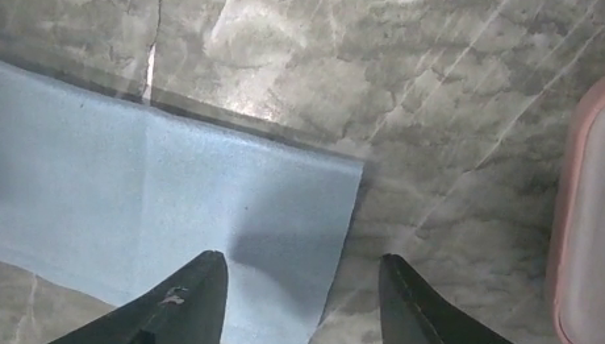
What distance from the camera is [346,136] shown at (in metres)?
0.141

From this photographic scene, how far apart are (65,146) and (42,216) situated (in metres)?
0.028

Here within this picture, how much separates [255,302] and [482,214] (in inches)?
2.69

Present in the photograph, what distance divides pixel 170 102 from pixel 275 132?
2.9 cm

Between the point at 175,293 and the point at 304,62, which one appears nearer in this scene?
the point at 175,293

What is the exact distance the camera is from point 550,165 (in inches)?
5.20

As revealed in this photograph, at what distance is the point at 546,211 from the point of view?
5.36 inches

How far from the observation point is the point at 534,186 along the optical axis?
0.135 meters

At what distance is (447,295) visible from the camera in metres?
0.150

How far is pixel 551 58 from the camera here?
0.407 ft

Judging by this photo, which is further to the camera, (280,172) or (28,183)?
(28,183)

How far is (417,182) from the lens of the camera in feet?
0.463

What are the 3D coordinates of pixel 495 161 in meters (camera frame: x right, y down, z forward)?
(0.046, -0.002, 0.135)

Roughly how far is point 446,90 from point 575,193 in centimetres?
3.8

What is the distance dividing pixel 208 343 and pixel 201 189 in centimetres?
4.5

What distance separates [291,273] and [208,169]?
3.7 centimetres

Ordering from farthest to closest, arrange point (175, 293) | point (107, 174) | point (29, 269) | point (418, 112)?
1. point (29, 269)
2. point (107, 174)
3. point (418, 112)
4. point (175, 293)

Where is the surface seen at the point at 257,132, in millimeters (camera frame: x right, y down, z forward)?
(-12, -10, 147)

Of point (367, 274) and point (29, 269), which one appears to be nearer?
point (367, 274)

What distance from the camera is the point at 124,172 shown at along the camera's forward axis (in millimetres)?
156

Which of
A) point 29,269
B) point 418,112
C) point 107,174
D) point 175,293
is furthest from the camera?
point 29,269

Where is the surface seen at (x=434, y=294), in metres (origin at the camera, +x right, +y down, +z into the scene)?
(0.025, 0.023, 0.106)

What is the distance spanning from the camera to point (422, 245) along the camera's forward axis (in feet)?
0.482
